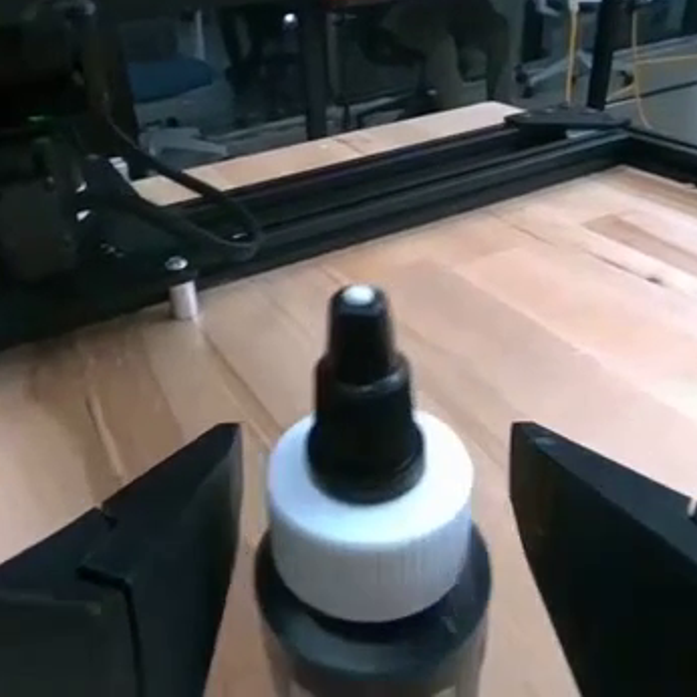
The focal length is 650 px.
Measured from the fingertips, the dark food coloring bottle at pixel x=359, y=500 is 0.026 m away.
